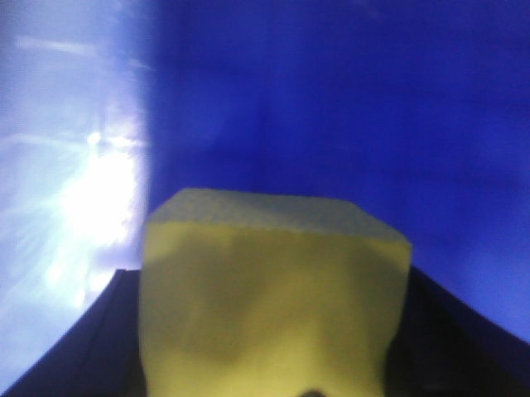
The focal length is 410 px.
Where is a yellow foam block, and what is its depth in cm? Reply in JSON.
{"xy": [273, 295], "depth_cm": 8.3}
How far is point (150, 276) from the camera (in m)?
0.083
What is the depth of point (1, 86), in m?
0.139
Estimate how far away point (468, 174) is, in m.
0.159
